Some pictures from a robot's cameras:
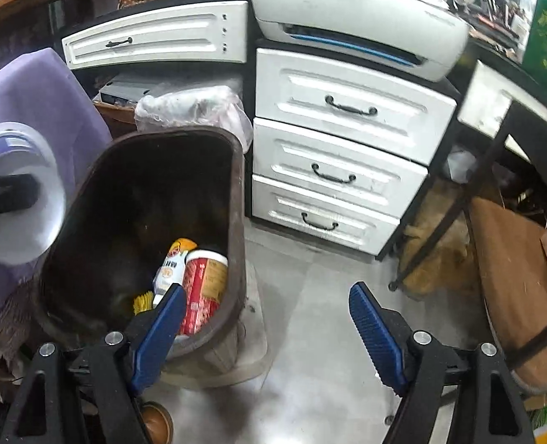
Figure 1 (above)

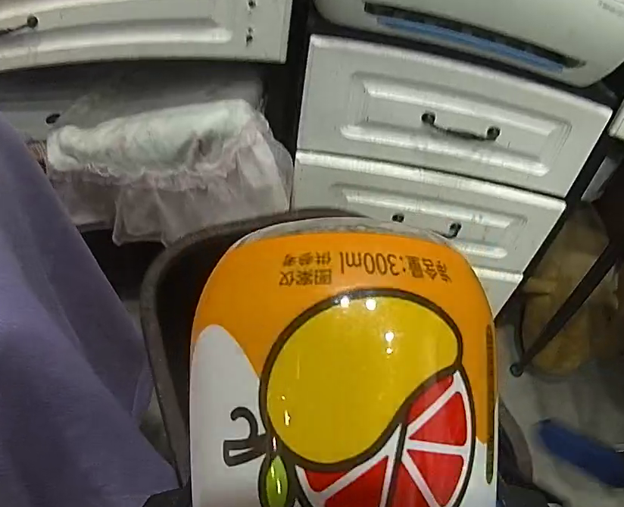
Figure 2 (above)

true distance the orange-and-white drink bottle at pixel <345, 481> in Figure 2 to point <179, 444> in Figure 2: 8.5 inches
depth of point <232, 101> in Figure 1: 21.9 inches
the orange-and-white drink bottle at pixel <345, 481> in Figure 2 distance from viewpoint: 2.3 inches
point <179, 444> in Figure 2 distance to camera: 9.6 inches
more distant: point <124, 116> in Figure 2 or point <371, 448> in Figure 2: Point <124, 116> in Figure 2
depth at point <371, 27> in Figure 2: 20.2 inches
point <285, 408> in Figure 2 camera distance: 2.4 inches
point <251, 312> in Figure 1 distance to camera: 18.6 inches
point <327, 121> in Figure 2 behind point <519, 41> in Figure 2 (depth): 5.1 inches
